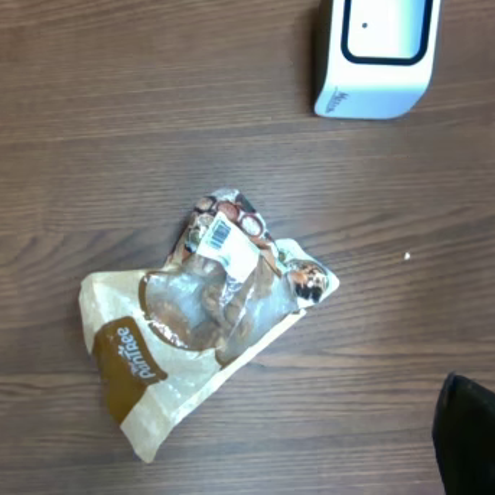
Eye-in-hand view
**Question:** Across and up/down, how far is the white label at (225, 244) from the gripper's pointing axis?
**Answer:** It's 1.4 inches right and 3.9 inches down in the gripper's frame.

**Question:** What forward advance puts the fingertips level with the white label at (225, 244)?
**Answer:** Still 10.5 inches.

